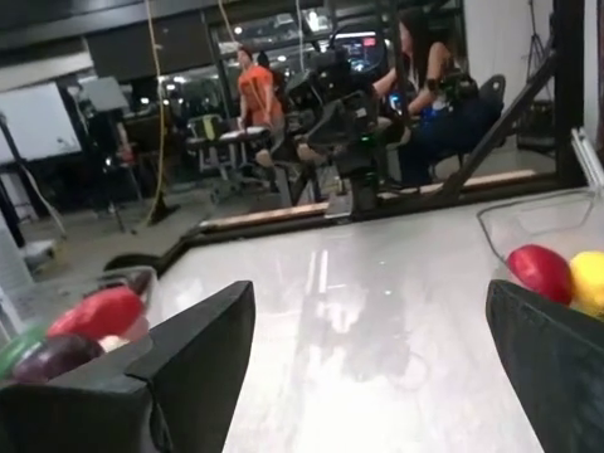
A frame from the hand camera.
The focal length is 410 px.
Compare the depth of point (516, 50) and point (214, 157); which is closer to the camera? Point (516, 50)
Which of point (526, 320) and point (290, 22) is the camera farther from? Point (290, 22)
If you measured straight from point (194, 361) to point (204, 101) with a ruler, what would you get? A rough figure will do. Around 4.6 meters
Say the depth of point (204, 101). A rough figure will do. Around 4.3 meters
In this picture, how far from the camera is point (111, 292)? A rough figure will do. Around 0.4 meters
